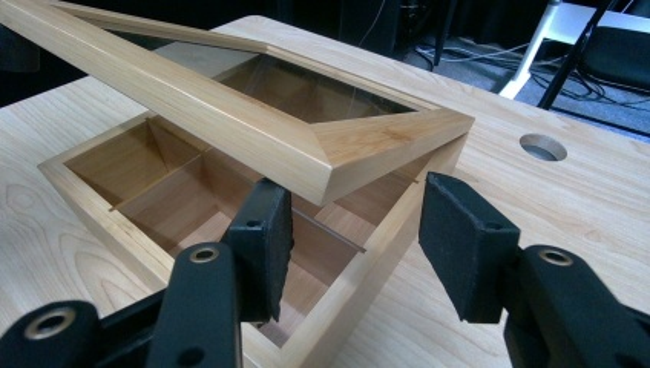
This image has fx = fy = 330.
Measured in 3D, the distance from the spot at pixel (62, 216) to the spot at pixel (523, 105) is 533 mm.
Looking at the spot at pixel (77, 121) and the spot at pixel (489, 46), the camera sits closer to the spot at pixel (77, 121).
The camera is separated from the spot at pixel (308, 278) by 249 mm.
The camera is separated from the spot at pixel (62, 216) by 292 mm.
For the spot at pixel (414, 197) versus the spot at pixel (523, 105), the deeper object is the spot at pixel (523, 105).
The scene depth at the spot at pixel (155, 85) is 109 mm.
The 3D distance between the spot at pixel (414, 197) and the spot at pixel (489, 46) comes to 2118 mm.
The 3D distance between the spot at pixel (308, 278) and the spot at pixel (155, 85) comes to 179 mm.
